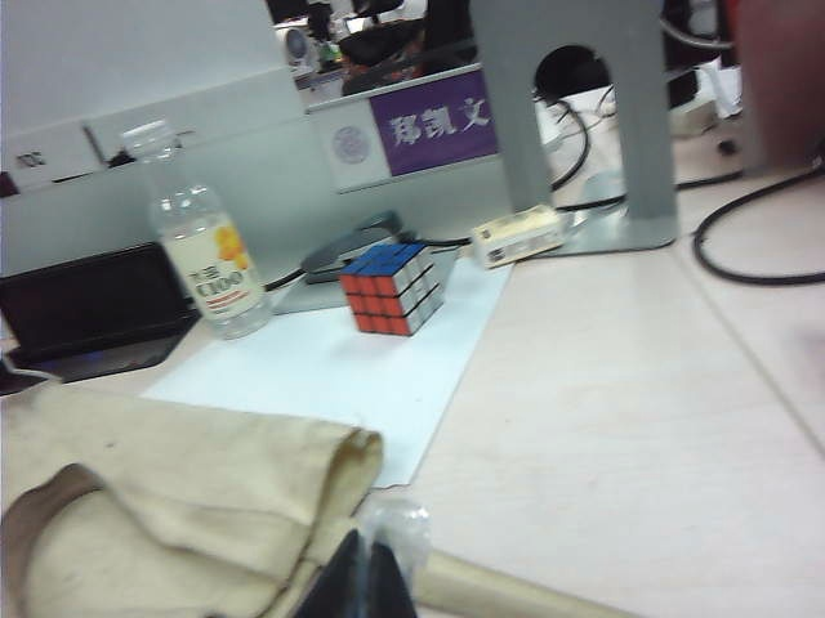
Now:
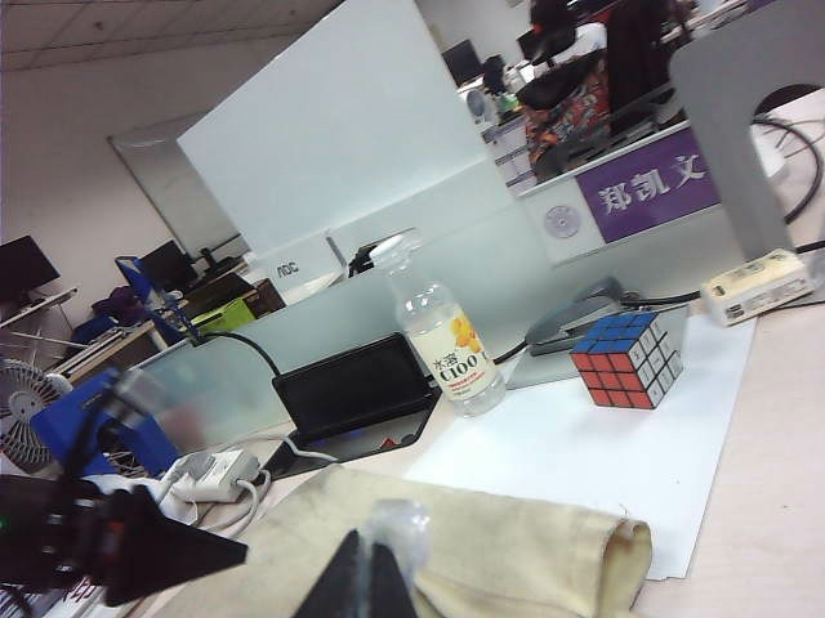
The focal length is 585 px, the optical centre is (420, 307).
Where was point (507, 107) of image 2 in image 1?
[329, 56]
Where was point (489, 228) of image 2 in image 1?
[274, 139]
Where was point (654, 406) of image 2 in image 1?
[411, 333]
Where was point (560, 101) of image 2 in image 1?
[380, 60]
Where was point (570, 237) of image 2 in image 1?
[357, 163]
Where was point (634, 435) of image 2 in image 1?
[388, 359]
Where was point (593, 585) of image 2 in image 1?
[316, 491]
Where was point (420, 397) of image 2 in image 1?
[176, 318]
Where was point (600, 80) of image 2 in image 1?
[420, 49]
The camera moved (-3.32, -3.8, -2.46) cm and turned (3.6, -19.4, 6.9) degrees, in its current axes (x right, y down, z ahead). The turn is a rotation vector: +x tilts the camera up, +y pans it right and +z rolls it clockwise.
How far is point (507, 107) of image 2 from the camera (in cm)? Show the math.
In image 1: (329, 56)
Lens distortion: small
Corrected for the turn = (329, 56) rotated by (-3.6, 19.4, -6.9) degrees = (502, 100)
Parallax in y = 100 - 107 = -7 px, too small to triangulate
Depth by eye: about 422.4 cm
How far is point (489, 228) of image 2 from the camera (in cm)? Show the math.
In image 1: (274, 139)
Lens distortion: small
Corrected for the turn = (274, 139) rotated by (-3.6, 19.4, -6.9) degrees = (459, 189)
Parallax in y = 189 - 228 = -39 px
Pixels from centre = 189 - 307 = -118 px
Depth = (focal length * move down - pixels from centre * move ahead) / parallax = (585 * (-3.8) - (-118) * (-2.46)) / (-39) = (-2223 - 290.28) / (-39) = -2513.28 / (-39) = 64.4 cm
